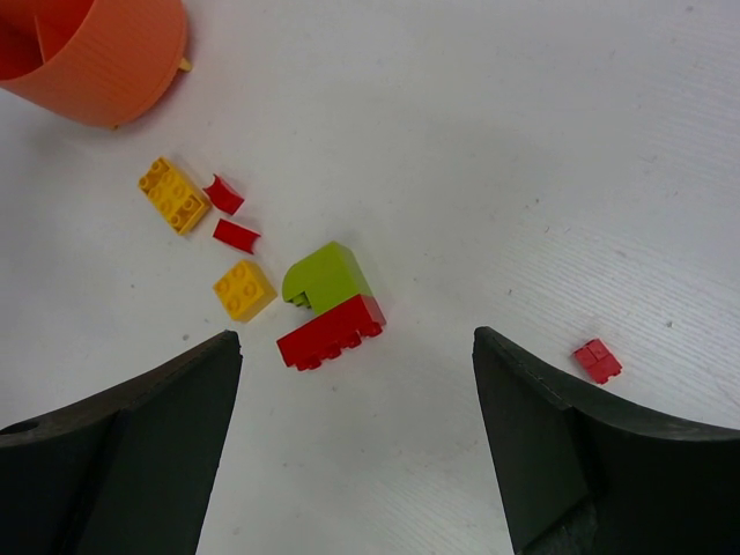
From the wrist camera's view, which side of the yellow brick located at (175,194) faces toward the gripper: right or left? Answer in JSON. Answer: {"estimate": "right"}
Suppose the yellow brick located at (175,194) is pushed on its left side, camera view. Does it slide toward the lime brick located at (326,276)? Answer in JSON. Answer: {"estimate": "yes"}
After mirroring the image horizontally, which of the two has the larger x coordinate, the lime brick located at (326,276) or the small red brick located at (598,360)? Answer in JSON. Answer: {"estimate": "the lime brick"}
